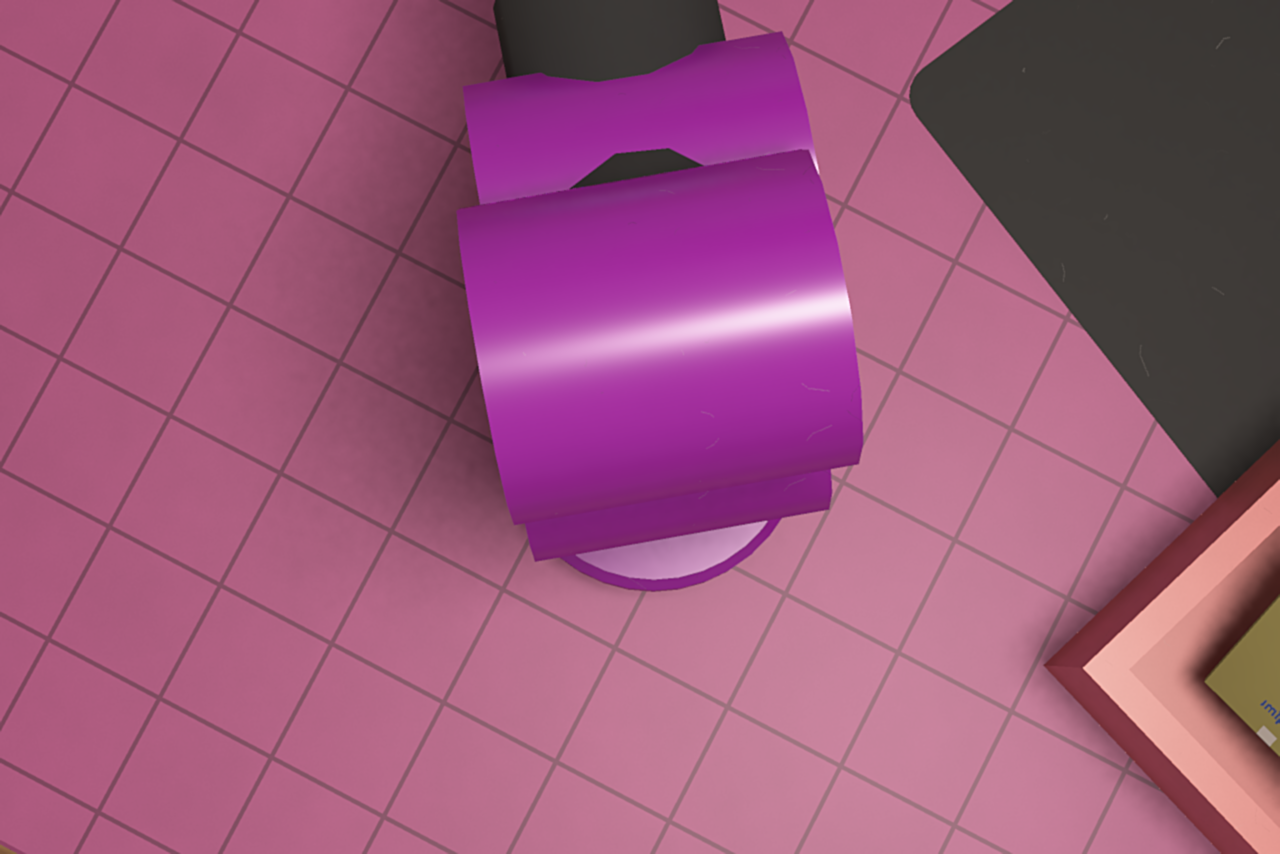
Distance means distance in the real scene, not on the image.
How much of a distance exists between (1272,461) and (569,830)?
0.998 feet

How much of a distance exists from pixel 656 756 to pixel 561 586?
0.076 m

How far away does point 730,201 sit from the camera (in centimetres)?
55.2

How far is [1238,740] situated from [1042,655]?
0.082m

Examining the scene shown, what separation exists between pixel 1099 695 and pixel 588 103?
0.316 meters

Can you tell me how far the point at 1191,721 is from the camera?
2.752 ft

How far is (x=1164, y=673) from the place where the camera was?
0.840m

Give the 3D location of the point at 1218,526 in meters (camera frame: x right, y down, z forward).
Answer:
(0.213, 0.037, 0.794)

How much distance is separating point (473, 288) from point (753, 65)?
12.1cm

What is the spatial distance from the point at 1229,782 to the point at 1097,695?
56 millimetres

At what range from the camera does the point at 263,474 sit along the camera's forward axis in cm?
85.0

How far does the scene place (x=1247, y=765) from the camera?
0.837 m

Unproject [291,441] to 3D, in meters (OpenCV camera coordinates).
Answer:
(-0.137, 0.006, 0.852)

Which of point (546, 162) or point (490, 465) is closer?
point (546, 162)

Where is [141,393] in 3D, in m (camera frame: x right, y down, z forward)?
(-0.197, -0.013, 0.853)

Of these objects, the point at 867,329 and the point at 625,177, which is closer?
the point at 625,177

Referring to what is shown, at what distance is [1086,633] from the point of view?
826 millimetres

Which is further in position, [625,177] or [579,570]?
[579,570]

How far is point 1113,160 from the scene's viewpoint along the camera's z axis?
863mm

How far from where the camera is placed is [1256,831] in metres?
0.764

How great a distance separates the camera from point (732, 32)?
0.868 m
